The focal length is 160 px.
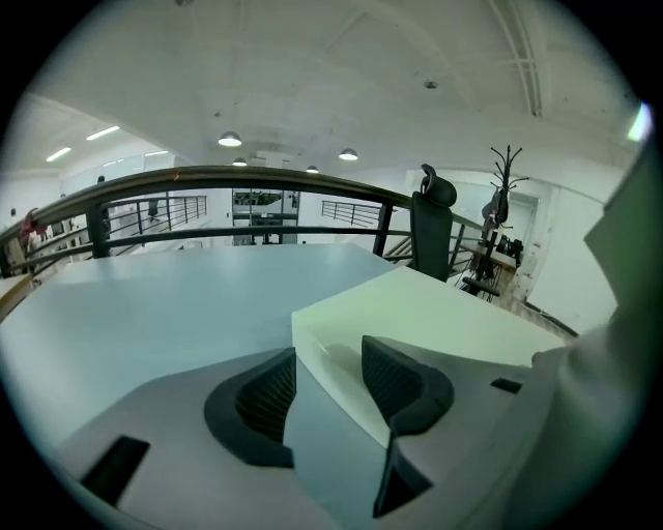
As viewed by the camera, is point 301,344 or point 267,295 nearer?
point 301,344

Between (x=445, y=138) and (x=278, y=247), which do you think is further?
(x=445, y=138)

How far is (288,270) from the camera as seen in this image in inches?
14.42

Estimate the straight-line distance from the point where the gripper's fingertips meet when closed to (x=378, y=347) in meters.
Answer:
0.033

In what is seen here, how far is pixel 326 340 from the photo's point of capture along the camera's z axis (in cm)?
12.9

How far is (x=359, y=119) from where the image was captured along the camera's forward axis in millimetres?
3178

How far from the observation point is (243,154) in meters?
4.238

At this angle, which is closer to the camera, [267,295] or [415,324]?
[415,324]

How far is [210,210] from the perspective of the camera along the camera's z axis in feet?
16.145

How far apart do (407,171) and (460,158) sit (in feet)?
5.357

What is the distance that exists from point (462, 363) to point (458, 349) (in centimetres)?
1.5

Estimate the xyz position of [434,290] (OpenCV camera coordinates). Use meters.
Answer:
(0.162, 0.041, 0.218)

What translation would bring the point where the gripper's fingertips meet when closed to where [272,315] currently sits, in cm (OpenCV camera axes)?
(-9.9, 2.6, 11.9)

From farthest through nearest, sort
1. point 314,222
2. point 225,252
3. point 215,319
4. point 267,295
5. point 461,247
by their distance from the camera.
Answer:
point 314,222, point 461,247, point 225,252, point 267,295, point 215,319

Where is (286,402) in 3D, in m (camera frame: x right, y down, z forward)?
(-0.029, 0.089, 0.079)

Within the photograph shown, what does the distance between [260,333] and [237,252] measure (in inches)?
12.84

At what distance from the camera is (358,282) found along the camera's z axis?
356 mm

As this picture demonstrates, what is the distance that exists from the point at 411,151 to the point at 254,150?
4823 millimetres

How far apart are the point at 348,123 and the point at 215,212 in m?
5.518

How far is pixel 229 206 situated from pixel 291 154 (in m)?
3.152

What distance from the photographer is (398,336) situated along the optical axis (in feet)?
0.399

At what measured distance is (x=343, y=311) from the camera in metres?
0.165

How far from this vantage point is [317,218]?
6.850 meters

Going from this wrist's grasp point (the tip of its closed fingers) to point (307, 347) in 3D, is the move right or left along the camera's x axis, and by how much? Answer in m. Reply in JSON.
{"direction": "left", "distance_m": 0.032}

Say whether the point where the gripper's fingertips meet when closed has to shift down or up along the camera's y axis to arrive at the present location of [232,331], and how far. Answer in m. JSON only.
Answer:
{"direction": "down", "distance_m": 0.040}

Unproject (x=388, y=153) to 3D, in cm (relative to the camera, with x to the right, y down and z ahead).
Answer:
(163.2, -313.2, 373.5)

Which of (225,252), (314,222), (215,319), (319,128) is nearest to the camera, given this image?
(215,319)
